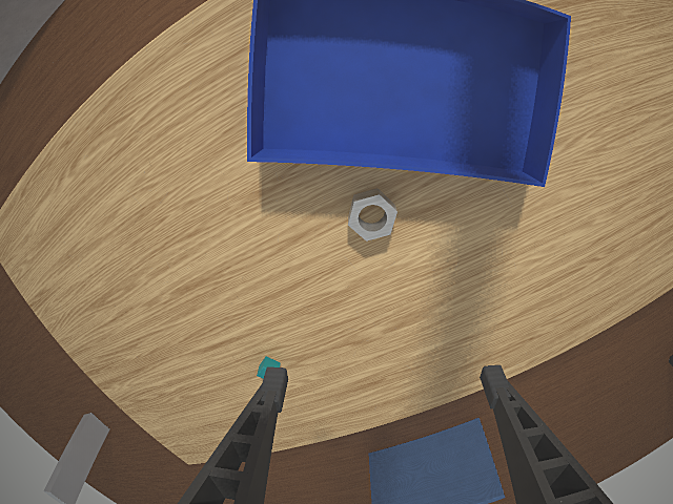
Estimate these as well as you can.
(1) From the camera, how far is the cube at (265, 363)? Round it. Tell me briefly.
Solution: Maybe 0.39 m.
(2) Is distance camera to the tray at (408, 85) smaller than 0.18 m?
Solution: no
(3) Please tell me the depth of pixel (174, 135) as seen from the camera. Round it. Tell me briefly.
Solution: The depth is 0.29 m.
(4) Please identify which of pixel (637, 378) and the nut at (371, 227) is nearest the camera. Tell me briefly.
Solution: The nut at (371, 227) is closer.
